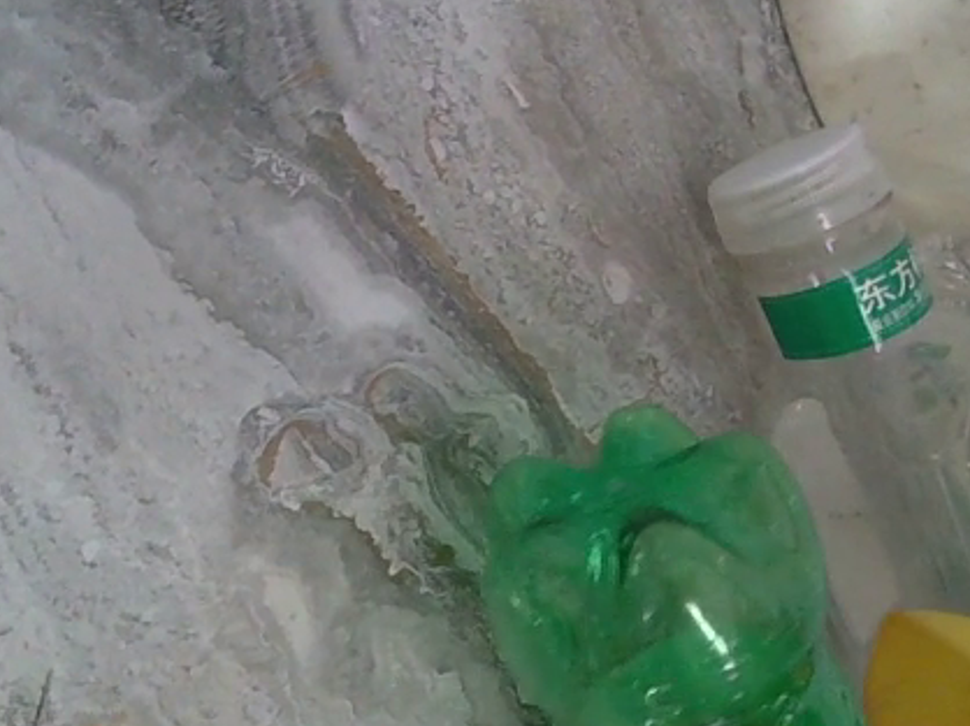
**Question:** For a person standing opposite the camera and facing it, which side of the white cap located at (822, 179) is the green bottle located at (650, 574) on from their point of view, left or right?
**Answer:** Right.

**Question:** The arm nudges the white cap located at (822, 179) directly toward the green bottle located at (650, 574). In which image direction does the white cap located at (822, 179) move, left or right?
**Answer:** Left.

